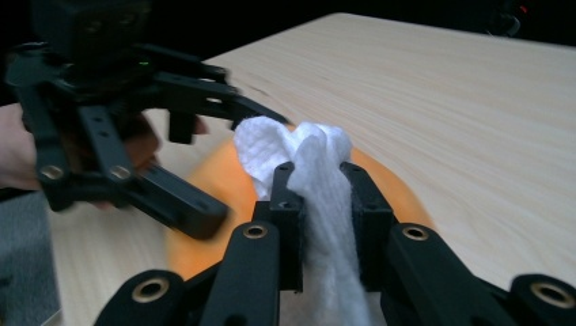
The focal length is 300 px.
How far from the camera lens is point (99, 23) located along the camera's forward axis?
0.154 m

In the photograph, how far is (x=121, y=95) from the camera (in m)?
0.166

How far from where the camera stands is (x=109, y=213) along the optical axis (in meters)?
0.254

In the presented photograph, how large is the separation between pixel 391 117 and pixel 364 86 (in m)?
0.081

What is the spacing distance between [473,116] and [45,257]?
4.638ft

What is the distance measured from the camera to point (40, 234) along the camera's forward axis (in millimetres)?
1193

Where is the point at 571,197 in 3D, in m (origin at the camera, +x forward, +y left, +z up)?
(0.209, -0.202, -0.025)

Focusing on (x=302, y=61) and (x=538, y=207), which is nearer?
(x=538, y=207)

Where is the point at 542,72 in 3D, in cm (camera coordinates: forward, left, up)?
(34.7, -30.2, 10.7)

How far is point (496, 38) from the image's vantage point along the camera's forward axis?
1.455 ft

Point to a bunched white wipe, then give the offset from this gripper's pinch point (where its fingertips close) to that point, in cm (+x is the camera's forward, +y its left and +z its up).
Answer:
[313,169], offset (-3.1, 0.2, 0.5)

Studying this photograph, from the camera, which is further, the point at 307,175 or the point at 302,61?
the point at 302,61

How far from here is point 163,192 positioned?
0.104 metres

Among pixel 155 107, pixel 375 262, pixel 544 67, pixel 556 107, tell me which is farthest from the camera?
pixel 544 67

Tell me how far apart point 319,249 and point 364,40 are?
50.4 centimetres

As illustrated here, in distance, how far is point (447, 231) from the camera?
0.657 feet

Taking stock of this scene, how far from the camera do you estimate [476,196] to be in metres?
0.220

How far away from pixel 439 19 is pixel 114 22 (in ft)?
5.344
